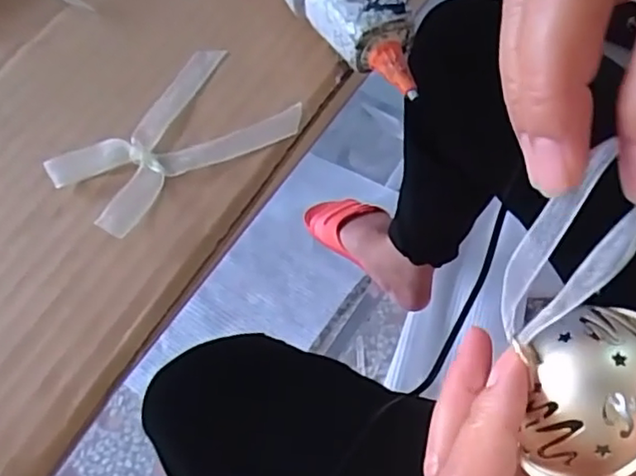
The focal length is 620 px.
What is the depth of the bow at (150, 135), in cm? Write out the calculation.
Endpoints: (95, 224), (299, 103)
True size ≈ 8.9 cm
Size in pixels = √((299 - 95)² + (224 - 103)²) = 237 px
Depth = focal length · true size / size in pixels = 620 · 8.9 / 237 = 23.3 cm
